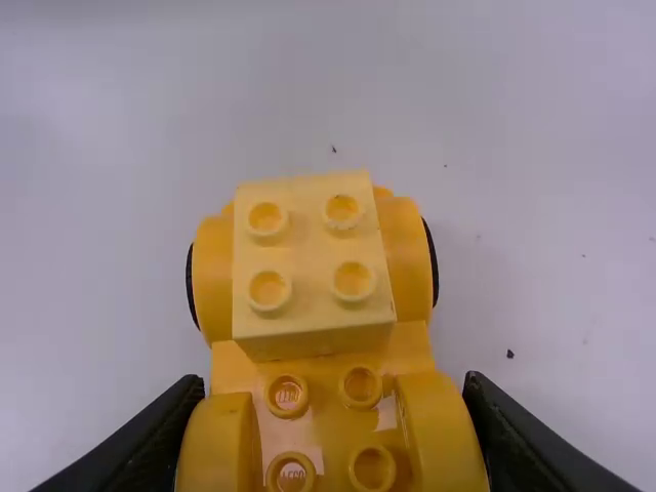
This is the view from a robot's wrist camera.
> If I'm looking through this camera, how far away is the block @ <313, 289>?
Its depth is about 7.6 cm.
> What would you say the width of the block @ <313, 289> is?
3.0 cm or so.
